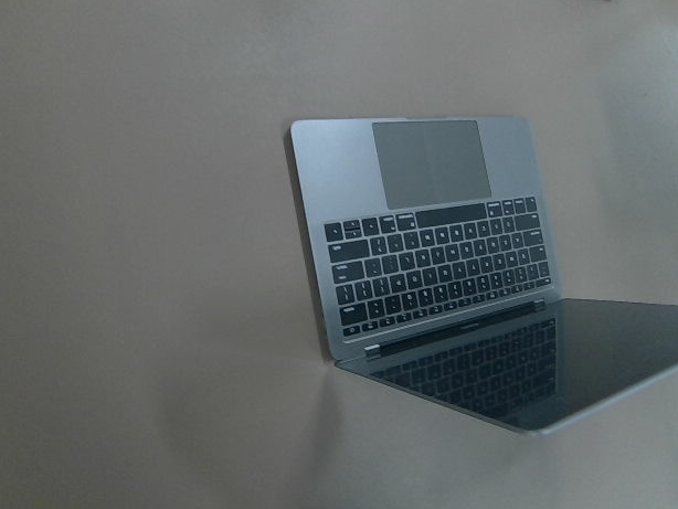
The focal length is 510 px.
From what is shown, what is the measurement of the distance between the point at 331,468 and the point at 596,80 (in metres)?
0.595

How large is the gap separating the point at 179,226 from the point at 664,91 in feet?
2.440

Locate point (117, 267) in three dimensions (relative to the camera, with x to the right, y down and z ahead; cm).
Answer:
(-15.9, 1.0, 36.7)

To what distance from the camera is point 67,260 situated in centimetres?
35.2

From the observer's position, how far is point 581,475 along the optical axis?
57.8cm

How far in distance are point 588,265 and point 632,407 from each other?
0.614ft

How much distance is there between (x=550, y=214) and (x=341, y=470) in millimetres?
376

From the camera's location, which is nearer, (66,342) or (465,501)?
(66,342)

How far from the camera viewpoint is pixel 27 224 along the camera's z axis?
34.3 cm

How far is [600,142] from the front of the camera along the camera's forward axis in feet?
2.192

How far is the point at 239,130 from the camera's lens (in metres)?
0.425

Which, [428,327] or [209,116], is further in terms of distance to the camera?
[428,327]

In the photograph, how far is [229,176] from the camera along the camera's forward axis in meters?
0.416

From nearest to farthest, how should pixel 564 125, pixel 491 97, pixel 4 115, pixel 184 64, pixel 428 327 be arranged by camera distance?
pixel 4 115, pixel 184 64, pixel 428 327, pixel 491 97, pixel 564 125

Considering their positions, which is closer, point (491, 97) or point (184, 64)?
point (184, 64)

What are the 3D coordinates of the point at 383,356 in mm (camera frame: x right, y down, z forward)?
(38, 87, 442)

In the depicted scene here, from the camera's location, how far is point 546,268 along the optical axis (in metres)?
0.575

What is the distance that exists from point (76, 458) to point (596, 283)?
57.8 centimetres

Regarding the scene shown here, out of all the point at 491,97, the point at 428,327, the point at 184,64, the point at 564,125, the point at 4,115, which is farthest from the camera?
the point at 564,125

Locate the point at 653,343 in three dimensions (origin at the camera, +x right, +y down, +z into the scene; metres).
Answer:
(0.228, 0.065, 0.372)

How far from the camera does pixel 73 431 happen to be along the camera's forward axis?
0.342 meters

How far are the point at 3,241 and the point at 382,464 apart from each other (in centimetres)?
34.5

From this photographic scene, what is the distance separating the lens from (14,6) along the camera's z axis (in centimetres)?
35.5
